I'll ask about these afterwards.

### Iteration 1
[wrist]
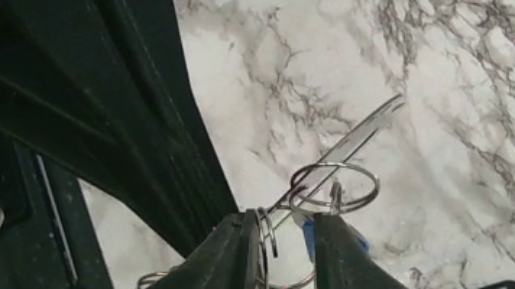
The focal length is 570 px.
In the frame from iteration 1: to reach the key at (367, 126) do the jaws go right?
yes

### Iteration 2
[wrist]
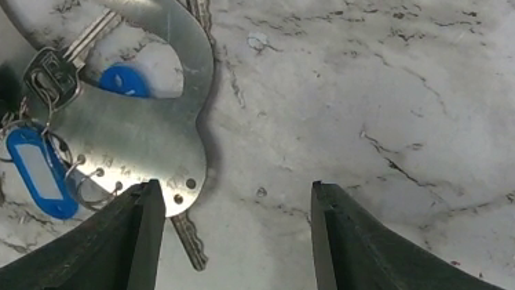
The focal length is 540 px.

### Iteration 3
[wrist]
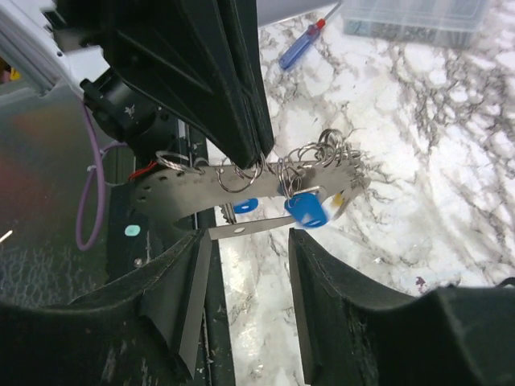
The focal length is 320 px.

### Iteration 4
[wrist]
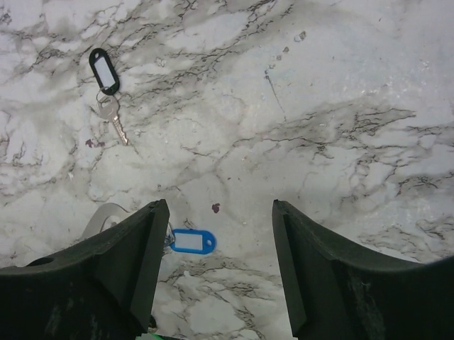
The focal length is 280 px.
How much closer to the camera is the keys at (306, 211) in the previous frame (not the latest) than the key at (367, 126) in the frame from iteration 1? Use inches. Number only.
11.1
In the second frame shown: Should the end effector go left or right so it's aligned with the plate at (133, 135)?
left
